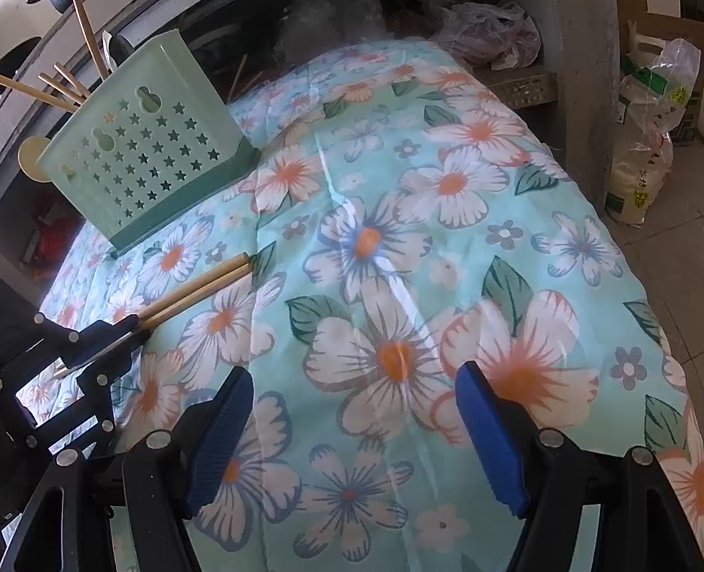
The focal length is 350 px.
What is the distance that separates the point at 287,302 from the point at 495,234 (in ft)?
0.34

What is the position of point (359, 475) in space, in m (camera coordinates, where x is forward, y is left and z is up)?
(0.113, -0.003, -0.069)

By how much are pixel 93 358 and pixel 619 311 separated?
0.28m

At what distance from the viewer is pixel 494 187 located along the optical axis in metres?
0.17

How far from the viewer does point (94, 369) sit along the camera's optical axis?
0.16 m

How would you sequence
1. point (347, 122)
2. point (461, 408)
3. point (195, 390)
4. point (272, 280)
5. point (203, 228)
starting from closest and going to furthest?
point (461, 408) → point (195, 390) → point (272, 280) → point (203, 228) → point (347, 122)

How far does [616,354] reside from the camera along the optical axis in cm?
10.4

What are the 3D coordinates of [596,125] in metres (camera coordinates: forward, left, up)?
(0.474, -0.455, 0.298)

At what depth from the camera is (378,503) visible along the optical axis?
0.10 m

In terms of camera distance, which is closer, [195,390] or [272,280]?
[195,390]

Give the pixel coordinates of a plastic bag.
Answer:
(647, 136)

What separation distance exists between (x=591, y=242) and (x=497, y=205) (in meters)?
0.05

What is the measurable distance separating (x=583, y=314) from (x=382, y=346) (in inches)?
3.38

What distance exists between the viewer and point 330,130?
0.25m

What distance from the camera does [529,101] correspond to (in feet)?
1.57

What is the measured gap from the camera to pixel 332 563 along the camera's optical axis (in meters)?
0.09

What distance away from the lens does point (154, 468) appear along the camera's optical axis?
6.2 centimetres

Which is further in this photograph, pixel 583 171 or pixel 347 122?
pixel 583 171
